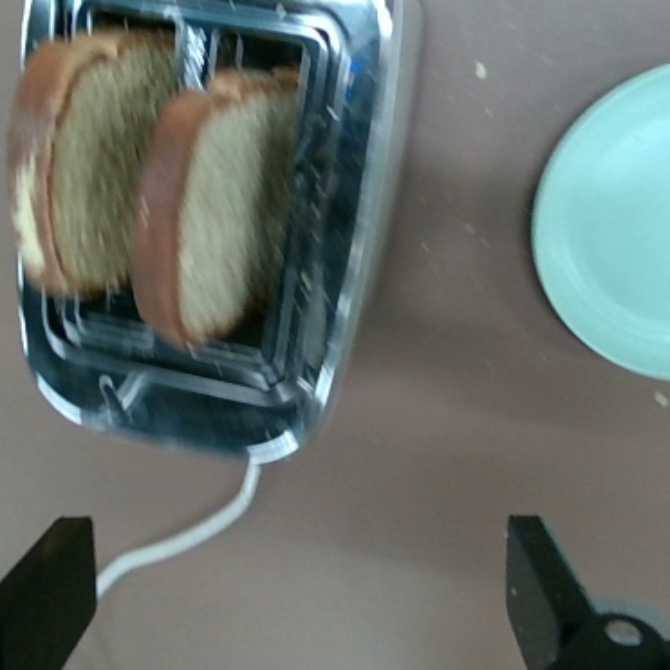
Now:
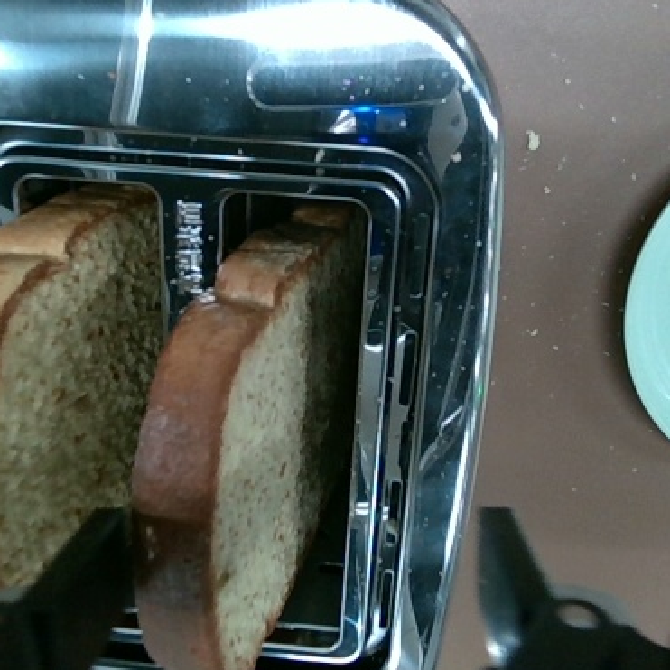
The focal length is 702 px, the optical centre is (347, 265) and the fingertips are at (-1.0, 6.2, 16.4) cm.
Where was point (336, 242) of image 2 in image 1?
[295, 91]
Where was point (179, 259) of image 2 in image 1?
[187, 71]
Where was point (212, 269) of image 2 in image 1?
[207, 80]
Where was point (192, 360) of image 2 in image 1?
[183, 110]
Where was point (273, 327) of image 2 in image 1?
[238, 113]
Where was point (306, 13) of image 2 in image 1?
out of view
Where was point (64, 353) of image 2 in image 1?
[108, 120]
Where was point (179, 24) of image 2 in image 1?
out of view
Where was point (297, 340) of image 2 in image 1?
[256, 137]
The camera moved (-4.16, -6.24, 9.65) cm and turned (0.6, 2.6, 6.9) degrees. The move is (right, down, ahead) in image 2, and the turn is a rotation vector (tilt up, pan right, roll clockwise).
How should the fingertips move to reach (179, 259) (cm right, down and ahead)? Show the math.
In image 1: (187, 71)
Lens distortion: small
With the camera's turn undone = (187, 71) rotated by (-0.6, -2.6, -6.9) degrees = (132, 99)
Shift in y = 99 − 259 = -160 px
Pixels from centre = 99 − 265 = -166 px
Depth = (focal length × move down − pixels from centre × move ahead) / shift = (702 × (-6.24) − (-166) × 9.65) / (-160) = (-4380.48 − (-1601.9)) / (-160) = -2778.58 / (-160) = 17.4 cm
Right of the camera = (x − centre x) × depth / focal length = (179 − 347) × 17.4 / 702 = -4.2 cm
Down from the camera = (y − centre y) × depth / focal length = (259 − 265) × 17.4 / 702 = -0.1 cm
From the fingertips = (right, down, depth) − fingertips = (-4.2, -0.1, 17.4) − (-1.0, 6.2, 16.4) = (-3.2, -6.3, 1.0) cm
Between the fingers? no
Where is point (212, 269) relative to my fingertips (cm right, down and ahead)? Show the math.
In image 1: (207, 80)
Lens distortion: small
With the camera's turn undone = (207, 80) rotated by (-0.6, -2.6, -6.9) degrees = (153, 106)
Shift in y = 106 − 269 = -163 px
Pixels from centre = 106 − 265 = -159 px
Depth = (focal length × move down − pixels from centre × move ahead) / shift = (702 × (-6.24) − (-159) × 9.65) / (-163) = (-4380.48 − (-1534.35)) / (-163) = -2846.13 / (-163) = 17.5 cm
Right of the camera = (x − centre x) × depth / focal length = (212 − 347) × 17.5 / 702 = -3.4 cm
Down from the camera = (y − centre y) × depth / focal length = (269 − 265) × 17.5 / 702 = 0.1 cm
From the fingertips = (right, down, depth) − fingertips = (-3.4, 0.1, 17.5) − (-1.0, 6.2, 16.4) = (-2.4, -6.1, 1.1) cm
Between the fingers? no
